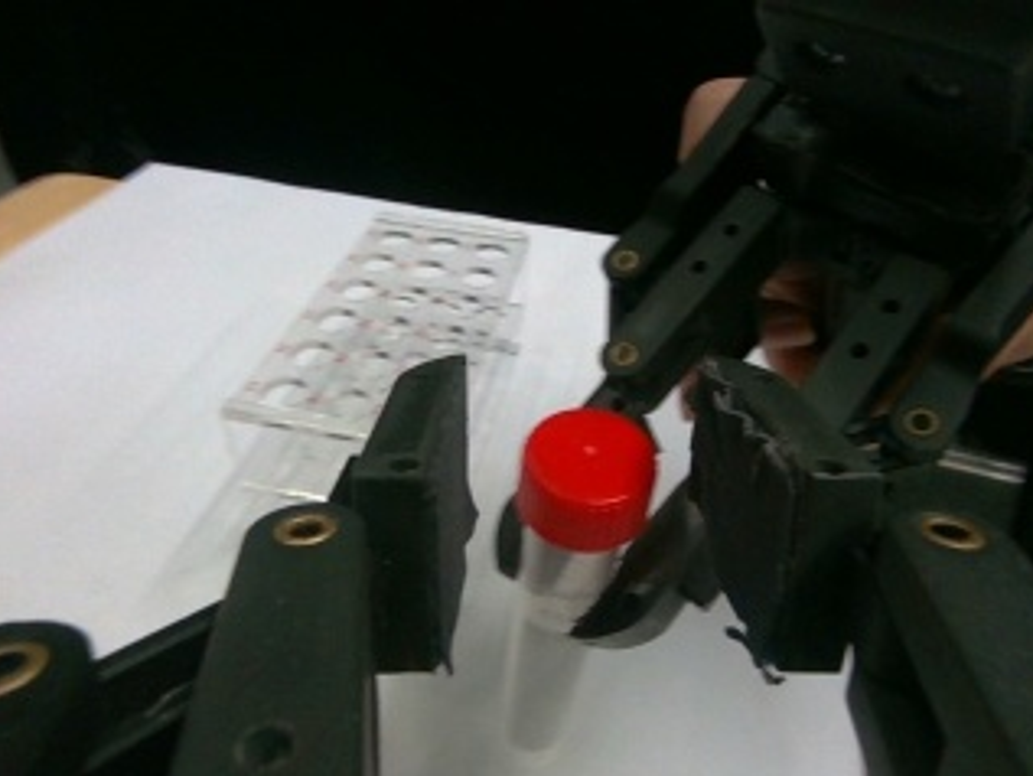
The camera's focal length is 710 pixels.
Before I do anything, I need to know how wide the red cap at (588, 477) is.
About 0.020m.
